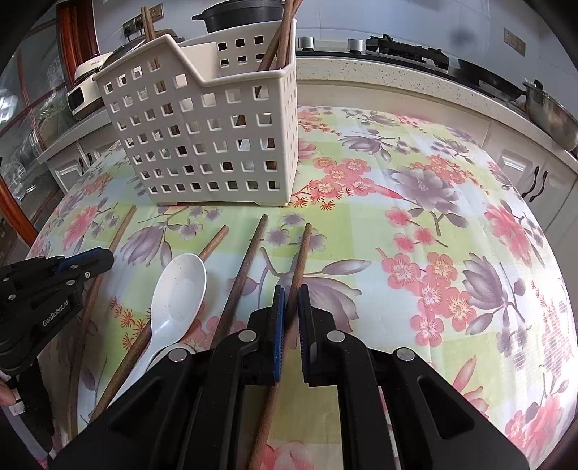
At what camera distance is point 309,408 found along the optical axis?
91mm

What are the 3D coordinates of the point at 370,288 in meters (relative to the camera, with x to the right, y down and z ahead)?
(0.051, 0.032, 0.133)

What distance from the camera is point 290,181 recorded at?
17.4 centimetres

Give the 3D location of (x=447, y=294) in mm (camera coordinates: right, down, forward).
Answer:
(109, 38, 123)

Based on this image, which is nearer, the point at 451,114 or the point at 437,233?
the point at 437,233

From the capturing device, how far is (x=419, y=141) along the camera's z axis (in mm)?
265

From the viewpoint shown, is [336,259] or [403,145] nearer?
[336,259]

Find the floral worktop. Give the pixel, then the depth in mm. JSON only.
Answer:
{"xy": [415, 224], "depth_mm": 164}

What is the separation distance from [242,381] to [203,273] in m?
0.07

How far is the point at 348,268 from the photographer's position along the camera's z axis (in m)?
0.14

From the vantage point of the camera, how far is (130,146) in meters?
0.14

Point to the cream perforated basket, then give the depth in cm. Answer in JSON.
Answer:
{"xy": [217, 137], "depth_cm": 13.5}

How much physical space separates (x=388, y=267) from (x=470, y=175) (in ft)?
0.69

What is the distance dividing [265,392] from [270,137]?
0.15 metres

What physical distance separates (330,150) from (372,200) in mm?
94

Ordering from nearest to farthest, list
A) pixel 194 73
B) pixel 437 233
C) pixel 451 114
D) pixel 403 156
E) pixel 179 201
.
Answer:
pixel 194 73 → pixel 437 233 → pixel 179 201 → pixel 403 156 → pixel 451 114

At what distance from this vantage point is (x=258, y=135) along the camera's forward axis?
0.431 ft

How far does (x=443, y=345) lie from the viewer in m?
0.10

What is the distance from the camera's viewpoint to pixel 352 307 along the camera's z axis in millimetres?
127
